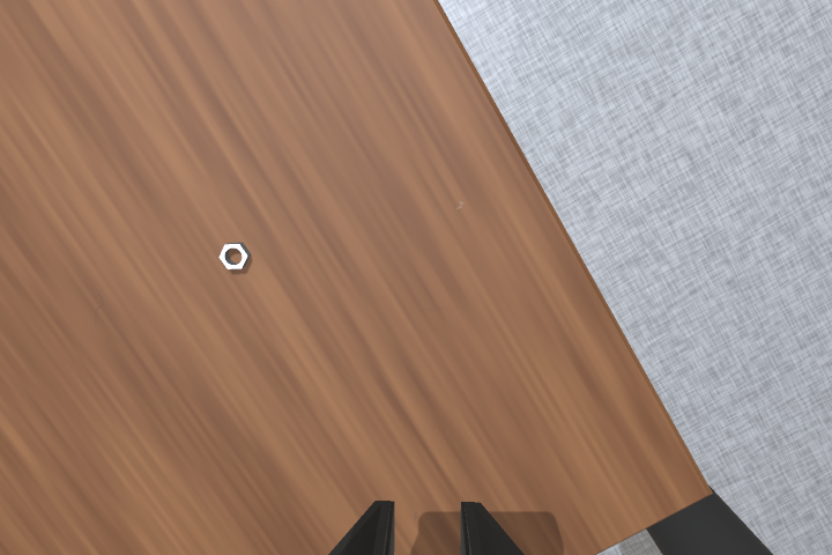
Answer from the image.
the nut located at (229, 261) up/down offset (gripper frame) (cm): up: 4.1
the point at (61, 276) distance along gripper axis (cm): 11.1
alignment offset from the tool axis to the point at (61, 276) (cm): left: 14.5; up: 3.5
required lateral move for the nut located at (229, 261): left
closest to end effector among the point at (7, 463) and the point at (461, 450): point at (461, 450)
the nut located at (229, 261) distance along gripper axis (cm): 10.9
